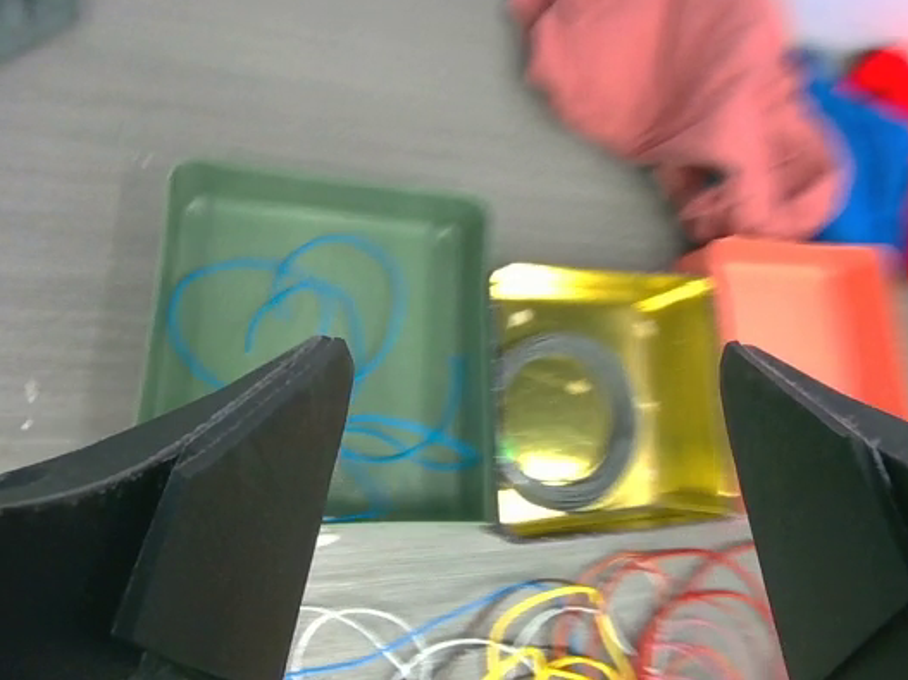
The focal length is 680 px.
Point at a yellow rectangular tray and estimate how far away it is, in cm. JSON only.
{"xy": [653, 326], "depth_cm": 53.0}
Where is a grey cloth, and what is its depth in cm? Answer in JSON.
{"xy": [37, 7], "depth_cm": 38.9}
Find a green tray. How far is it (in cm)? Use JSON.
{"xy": [231, 214], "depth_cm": 41.8}
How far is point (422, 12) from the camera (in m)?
0.514
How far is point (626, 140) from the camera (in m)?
0.536
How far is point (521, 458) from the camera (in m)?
0.452
